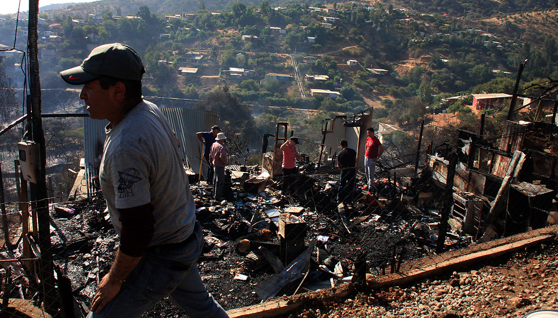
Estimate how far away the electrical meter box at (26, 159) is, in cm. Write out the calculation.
Endpoints: (27, 140), (27, 181)
Physical span: about 29.8 cm
Span in pixels = 181 - 140 = 41 px
Focal length: about 350 px
Depth = focal length * physical span / span in pixels = 350 * 29.8 / 41 = 254.4 cm
